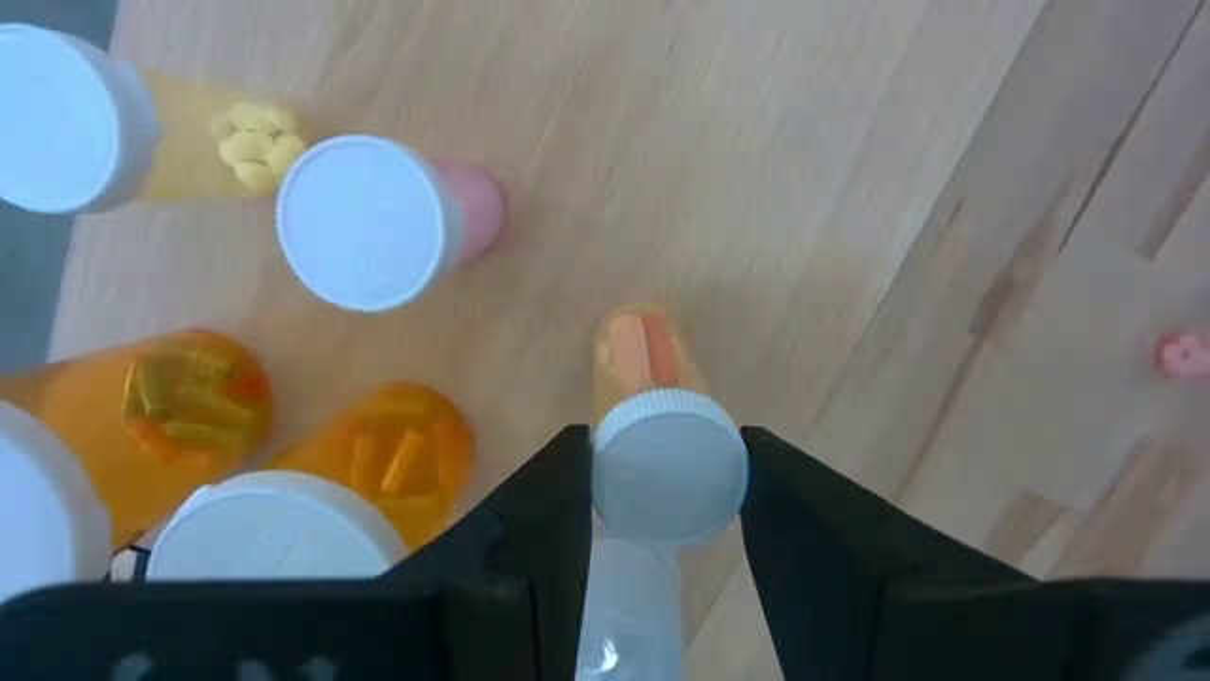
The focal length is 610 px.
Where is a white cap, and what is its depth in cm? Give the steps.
Pixel: (367, 214)
Endpoints: (309, 152), (421, 293)
Size in pixels = √((421 - 309)² + (293 - 152)²) = 180 px
Actual size ≈ 2.6 cm
Distance from the camera = focal length × actual size / size in pixels = 610 × 2.6 / 180 = 8.8 cm
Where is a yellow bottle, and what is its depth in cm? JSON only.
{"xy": [120, 133], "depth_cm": 8.9}
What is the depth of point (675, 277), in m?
0.154
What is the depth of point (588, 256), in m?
0.153
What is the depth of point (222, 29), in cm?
14.1
